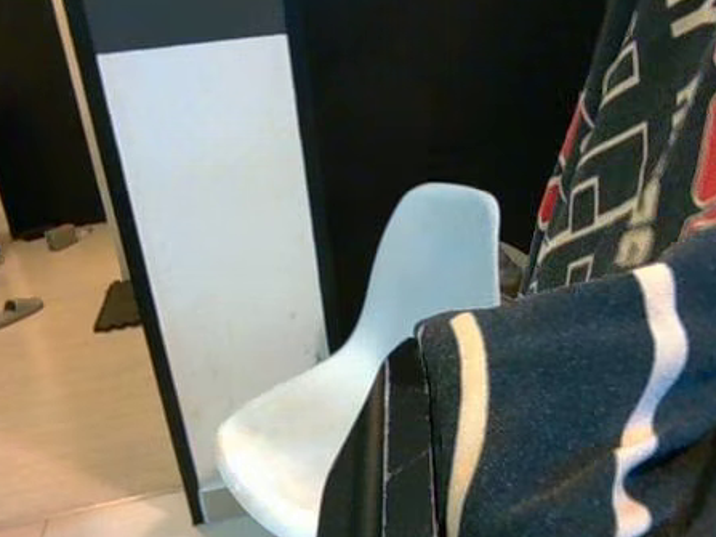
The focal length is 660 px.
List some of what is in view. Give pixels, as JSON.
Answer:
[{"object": "white wall panel", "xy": [209, 252]}, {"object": "white chair", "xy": [297, 433]}, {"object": "dark garment", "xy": [665, 366]}, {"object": "pale tiled floor", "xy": [26, 430]}]

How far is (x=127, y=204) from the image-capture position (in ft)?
3.792

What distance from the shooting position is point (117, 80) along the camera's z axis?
1.077 m

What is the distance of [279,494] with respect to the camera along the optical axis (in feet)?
3.062

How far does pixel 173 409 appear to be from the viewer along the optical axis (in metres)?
1.271

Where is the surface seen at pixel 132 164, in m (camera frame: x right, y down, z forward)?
(-0.390, -0.180, 1.133)

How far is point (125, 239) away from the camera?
117.6 centimetres

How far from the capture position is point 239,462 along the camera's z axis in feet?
3.242

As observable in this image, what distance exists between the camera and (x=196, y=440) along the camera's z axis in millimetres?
1300

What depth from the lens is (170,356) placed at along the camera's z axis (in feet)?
4.080
